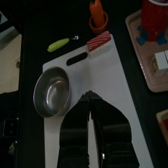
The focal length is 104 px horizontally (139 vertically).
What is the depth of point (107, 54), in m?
0.338
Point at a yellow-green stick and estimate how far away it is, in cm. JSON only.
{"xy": [58, 45], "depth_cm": 39.3}
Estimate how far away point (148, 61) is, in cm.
29.6
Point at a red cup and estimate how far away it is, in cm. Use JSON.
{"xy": [156, 16], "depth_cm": 24.1}
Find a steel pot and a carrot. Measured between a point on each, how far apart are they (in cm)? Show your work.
Steel pot: pixel (52, 92), depth ≈ 34.5 cm
Carrot: pixel (97, 12), depth ≈ 31.3 cm
Gap in the image plane ≈ 23.6 cm
Depth gap = 34.5 - 31.3 = 3.2 cm
Distance = √(gap in the image plane² + depth gap²) = √(23.6² + 3.2²) = 23.8 cm
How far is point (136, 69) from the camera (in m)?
0.302
